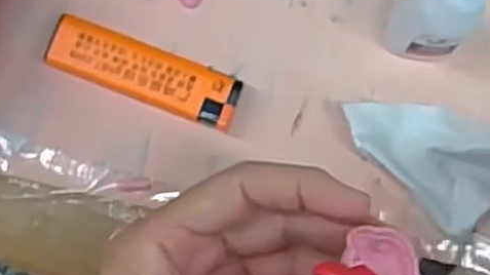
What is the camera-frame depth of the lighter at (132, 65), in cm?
31.2
